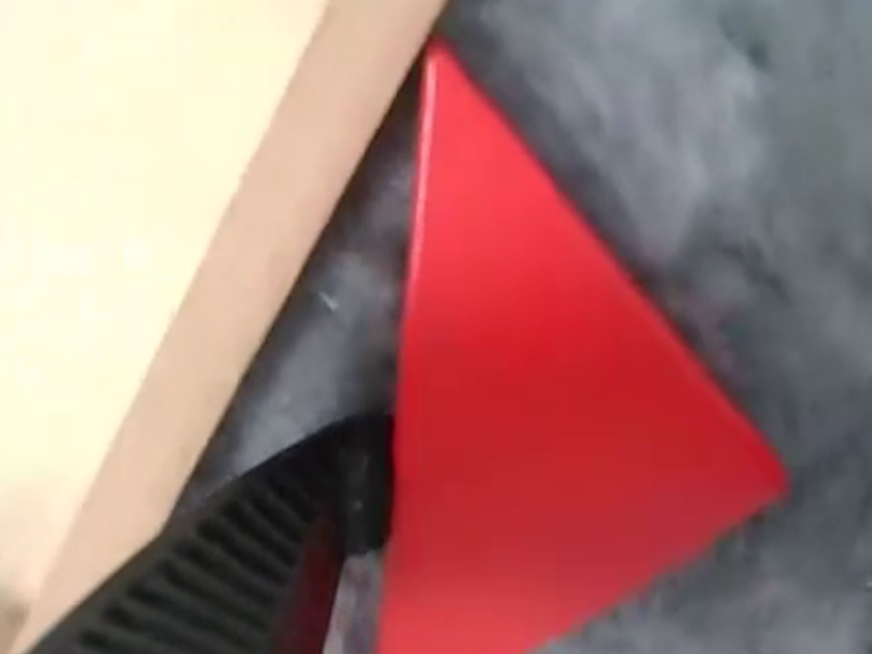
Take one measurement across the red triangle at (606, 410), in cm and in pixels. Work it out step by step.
Actual size ≈ 4.2 cm
Endpoints: (398, 395), (745, 420)
Size in the image = √((745 − 398)² + (420 − 395)²) = 348 px
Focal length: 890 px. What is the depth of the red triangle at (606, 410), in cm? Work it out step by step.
Depth = focal length × actual size / size in the image = 890 × 4.2 / 348 = 10.7 cm
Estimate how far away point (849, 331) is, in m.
0.110
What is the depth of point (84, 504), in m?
0.111
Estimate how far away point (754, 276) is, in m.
0.107
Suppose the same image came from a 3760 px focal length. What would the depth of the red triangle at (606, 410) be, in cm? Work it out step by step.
Depth = focal length × actual size / size in the image = 3760 × 4.2 / 348 = 45.4 cm
